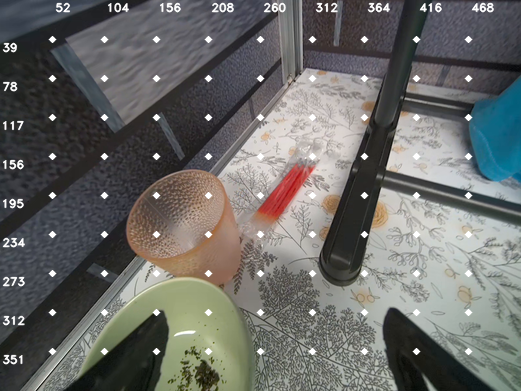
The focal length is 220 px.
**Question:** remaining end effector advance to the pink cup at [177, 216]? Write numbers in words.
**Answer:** twelve centimetres

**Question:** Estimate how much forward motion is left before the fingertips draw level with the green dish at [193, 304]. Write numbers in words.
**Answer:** six centimetres

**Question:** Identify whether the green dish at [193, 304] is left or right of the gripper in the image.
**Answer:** left

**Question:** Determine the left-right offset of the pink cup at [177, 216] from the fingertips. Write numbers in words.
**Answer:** nine centimetres to the left

